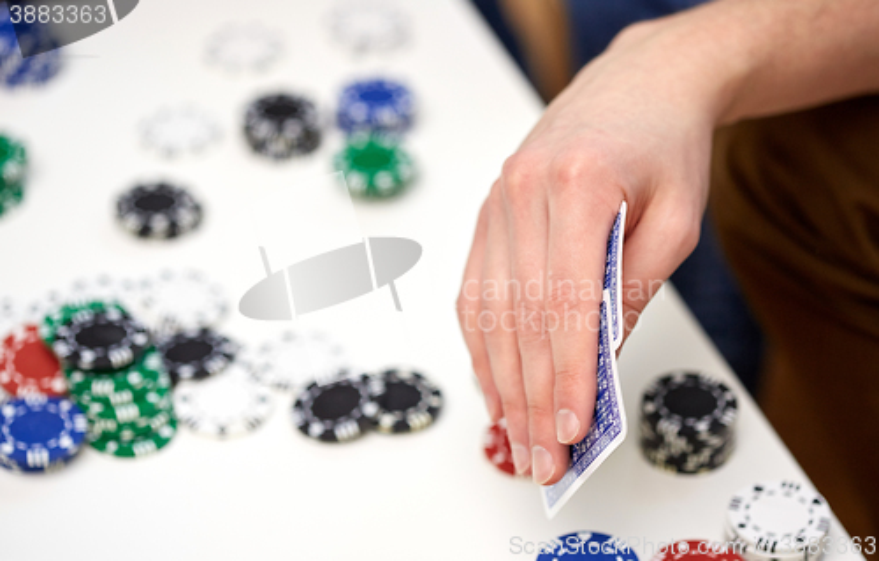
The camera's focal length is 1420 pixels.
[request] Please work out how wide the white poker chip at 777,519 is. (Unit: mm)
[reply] 38 mm.
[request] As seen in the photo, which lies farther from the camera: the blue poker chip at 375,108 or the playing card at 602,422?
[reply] The blue poker chip.
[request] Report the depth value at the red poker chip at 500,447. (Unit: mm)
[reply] 559 mm.
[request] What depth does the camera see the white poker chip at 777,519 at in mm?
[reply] 526 mm.
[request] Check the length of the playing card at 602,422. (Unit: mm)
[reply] 80 mm.
